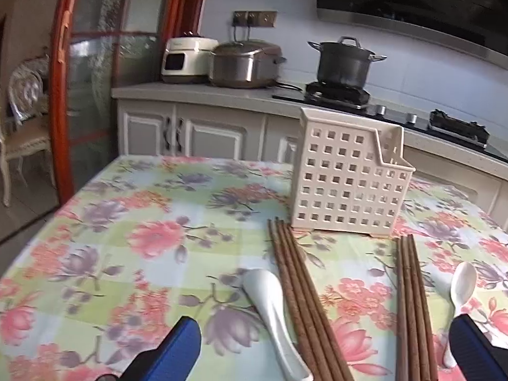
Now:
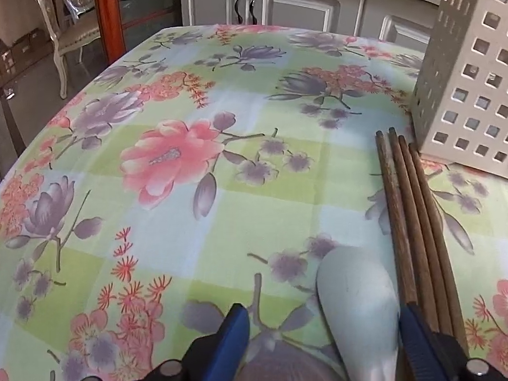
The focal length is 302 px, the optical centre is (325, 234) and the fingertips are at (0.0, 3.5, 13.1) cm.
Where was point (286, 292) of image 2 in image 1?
[227, 288]
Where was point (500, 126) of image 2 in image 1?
[333, 202]
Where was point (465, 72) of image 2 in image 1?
[306, 177]
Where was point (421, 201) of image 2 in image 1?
[292, 249]
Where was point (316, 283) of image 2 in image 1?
[241, 284]
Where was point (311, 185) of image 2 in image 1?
[234, 247]
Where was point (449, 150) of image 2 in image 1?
[308, 222]
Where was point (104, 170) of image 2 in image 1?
[116, 244]
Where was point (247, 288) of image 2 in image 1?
[208, 288]
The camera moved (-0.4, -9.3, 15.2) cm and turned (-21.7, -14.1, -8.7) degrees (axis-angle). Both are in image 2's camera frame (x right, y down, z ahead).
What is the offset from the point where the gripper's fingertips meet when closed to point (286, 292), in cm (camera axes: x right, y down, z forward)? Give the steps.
In image 1: (227, 288)
Lens distortion: small
Corrected for the turn = (227, 288) rotated by (21.7, 14.1, 8.7) degrees = (306, 163)
Parallax in y = 163 - 292 = -129 px
Pixels from centre = 163 - 234 = -71 px
Depth = (focal length * move down - pixels from centre * move ahead) / parallax = (302 * (-9.3) - (-71) * 15.2) / (-129) = (-2808.6 - (-1079.2)) / (-129) = -1729.4 / (-129) = 13.4 cm
Right of the camera = (x - centre x) * depth / focal length = (286 - 325) * 13.4 / 302 = -1.7 cm
Down from the camera = (y - centre y) * depth / focal length = (292 - 234) * 13.4 / 302 = 2.6 cm
Offset = (right, down, depth) - fingertips = (-1.7, 2.6, 13.4) - (0.0, 3.5, 13.1) = (-1.7, -0.9, 0.3) cm
Between the fingers? maybe
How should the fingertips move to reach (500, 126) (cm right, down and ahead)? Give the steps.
In image 1: (333, 202)
Lens distortion: too large to triangulate
Estimated depth ≈ 17.0 cm
Right of the camera ≈ 11.9 cm
Down from the camera ≈ -7.3 cm
Offset = (right, down, depth) - fingertips = (11.9, -7.3, 17.0) - (0.0, 3.5, 13.1) = (11.9, -10.8, 3.9) cm
Between the fingers? no
